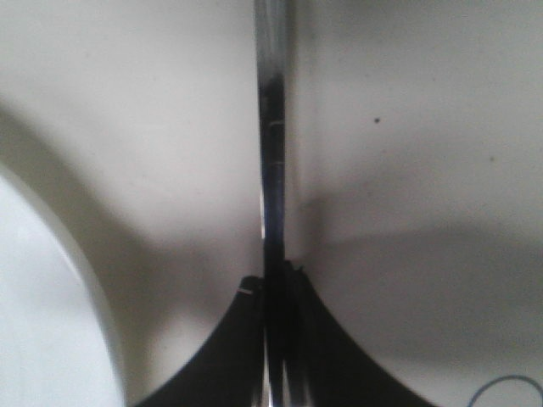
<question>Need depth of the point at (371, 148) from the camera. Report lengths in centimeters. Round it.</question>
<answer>About 12 centimeters.</answer>
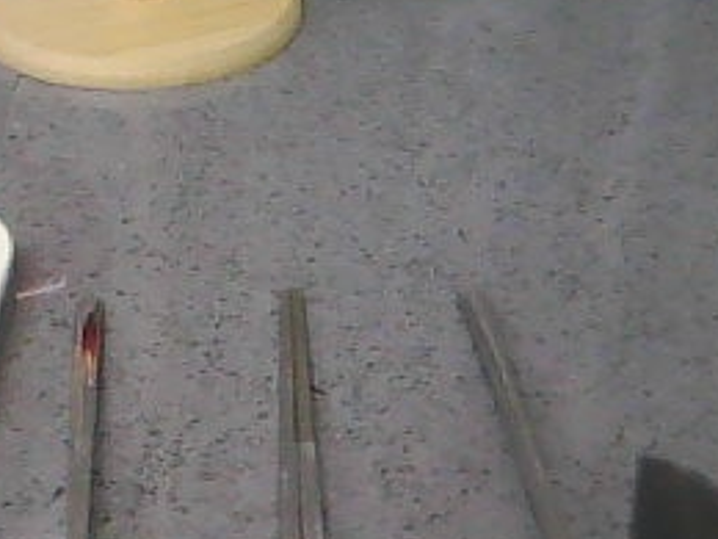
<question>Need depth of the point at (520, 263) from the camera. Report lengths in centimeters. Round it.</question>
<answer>About 46 centimeters.</answer>
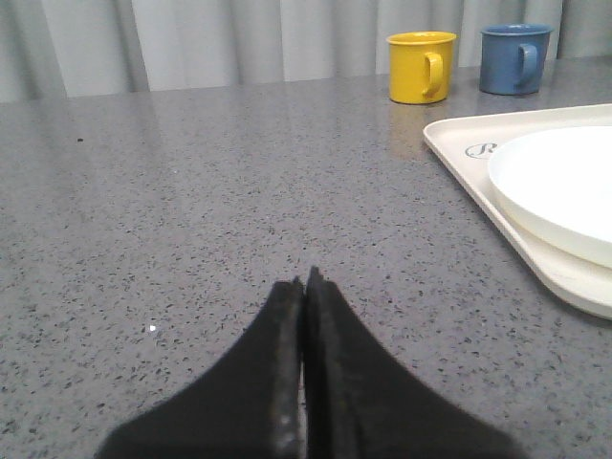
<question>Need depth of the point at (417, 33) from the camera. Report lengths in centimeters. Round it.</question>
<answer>About 57 centimeters.</answer>
